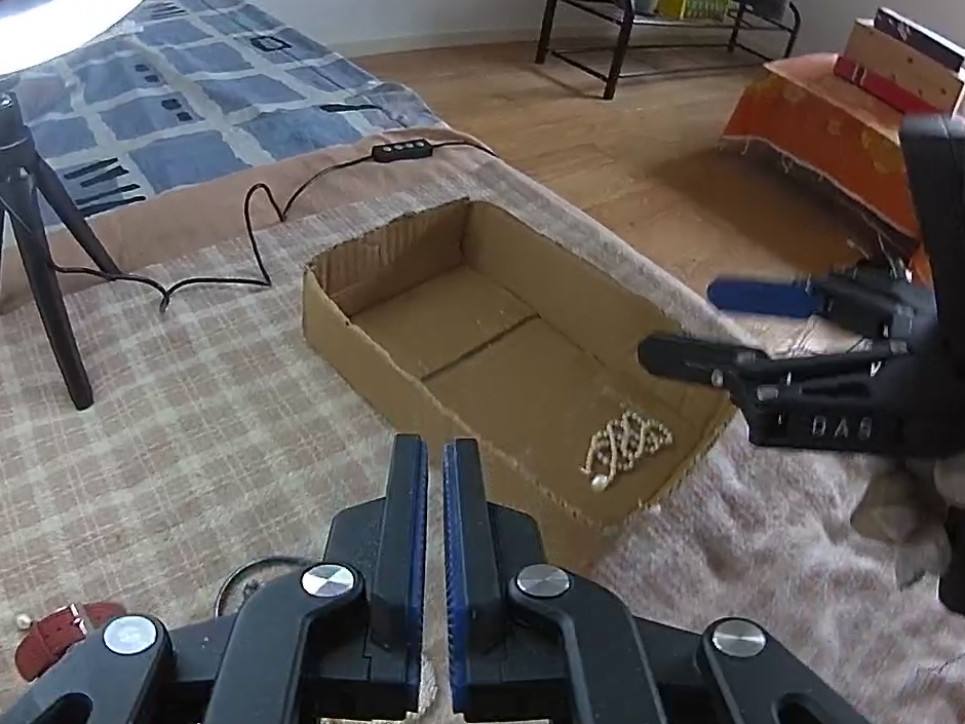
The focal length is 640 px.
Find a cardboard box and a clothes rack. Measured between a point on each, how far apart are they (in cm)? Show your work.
Cardboard box: pixel (458, 320), depth ≈ 47.1 cm
Clothes rack: pixel (629, 24), depth ≈ 172.4 cm
Gap in the image plane ≈ 101.7 cm
Depth gap = 172.4 - 47.1 = 125.3 cm
Distance = √(gap in the image plane² + depth gap²) = √(101.7² + 125.3²) = 161.4 cm
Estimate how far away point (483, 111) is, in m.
1.65
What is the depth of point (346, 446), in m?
0.38
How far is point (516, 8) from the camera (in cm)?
214.1
